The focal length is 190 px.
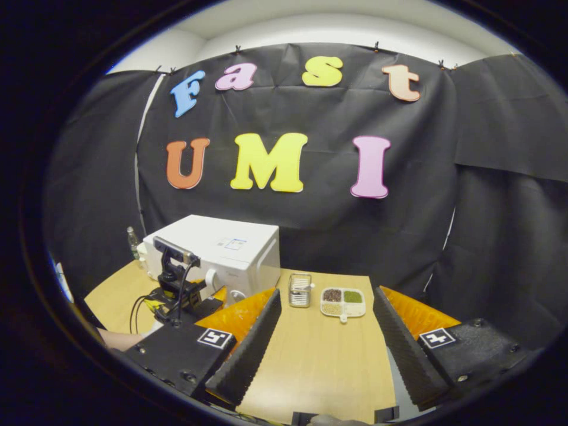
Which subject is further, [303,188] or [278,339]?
[303,188]

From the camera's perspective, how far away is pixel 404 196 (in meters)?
0.734

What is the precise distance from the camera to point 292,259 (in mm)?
951

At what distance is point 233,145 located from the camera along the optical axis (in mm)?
907

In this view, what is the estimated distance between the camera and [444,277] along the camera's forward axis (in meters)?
0.628

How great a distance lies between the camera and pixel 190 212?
1.031 meters

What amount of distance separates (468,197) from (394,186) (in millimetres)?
374

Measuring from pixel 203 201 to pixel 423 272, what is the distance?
1294 mm

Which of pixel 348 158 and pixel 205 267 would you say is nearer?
pixel 205 267

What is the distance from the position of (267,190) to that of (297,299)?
58.0 centimetres

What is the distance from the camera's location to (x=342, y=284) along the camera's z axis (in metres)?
0.687

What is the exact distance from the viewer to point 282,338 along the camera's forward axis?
0.433 m

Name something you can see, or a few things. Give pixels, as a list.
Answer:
- table (319, 367)

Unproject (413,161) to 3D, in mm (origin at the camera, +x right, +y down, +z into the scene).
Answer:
(575, -277, 688)

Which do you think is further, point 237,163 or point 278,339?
point 237,163

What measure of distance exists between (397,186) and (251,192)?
2.313 ft

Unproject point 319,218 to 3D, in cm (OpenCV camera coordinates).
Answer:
(16.1, 2.6, 85.9)

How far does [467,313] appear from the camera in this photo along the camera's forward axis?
37.6cm
